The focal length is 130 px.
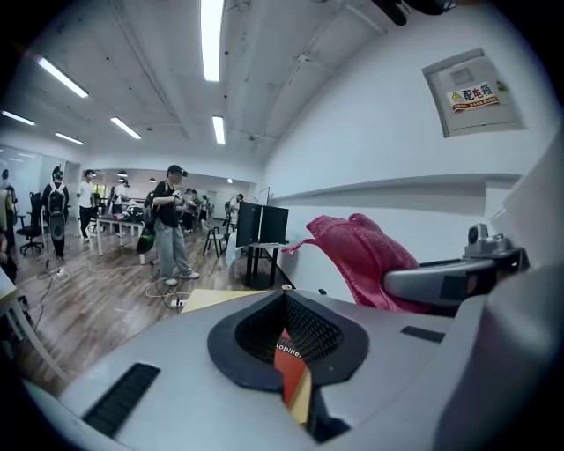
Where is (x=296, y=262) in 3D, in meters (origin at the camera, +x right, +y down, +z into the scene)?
(0.199, 0.558, 1.951)

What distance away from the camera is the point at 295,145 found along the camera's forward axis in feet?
6.995

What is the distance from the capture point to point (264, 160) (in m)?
4.454

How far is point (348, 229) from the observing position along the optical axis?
13.4cm

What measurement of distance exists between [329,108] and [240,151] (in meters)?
3.675

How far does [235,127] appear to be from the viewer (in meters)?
2.916

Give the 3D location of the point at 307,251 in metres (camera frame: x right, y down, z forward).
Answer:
(0.314, 0.349, 1.714)

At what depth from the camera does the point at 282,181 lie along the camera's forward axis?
2.573 meters

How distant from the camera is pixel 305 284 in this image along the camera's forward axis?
1.661 metres

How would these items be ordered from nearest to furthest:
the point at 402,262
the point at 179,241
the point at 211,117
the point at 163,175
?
the point at 402,262, the point at 179,241, the point at 211,117, the point at 163,175

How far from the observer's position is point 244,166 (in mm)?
4288

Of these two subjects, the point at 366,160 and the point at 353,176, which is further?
the point at 353,176

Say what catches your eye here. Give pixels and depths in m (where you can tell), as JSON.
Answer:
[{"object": "book", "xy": [289, 368]}, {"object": "cloth", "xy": [361, 255], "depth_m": 0.120}]

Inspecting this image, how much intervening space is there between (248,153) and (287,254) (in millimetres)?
3813

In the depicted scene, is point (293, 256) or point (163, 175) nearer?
point (293, 256)

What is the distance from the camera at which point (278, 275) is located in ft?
7.806

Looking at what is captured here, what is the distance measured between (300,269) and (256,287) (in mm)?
730

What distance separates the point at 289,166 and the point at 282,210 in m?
1.055
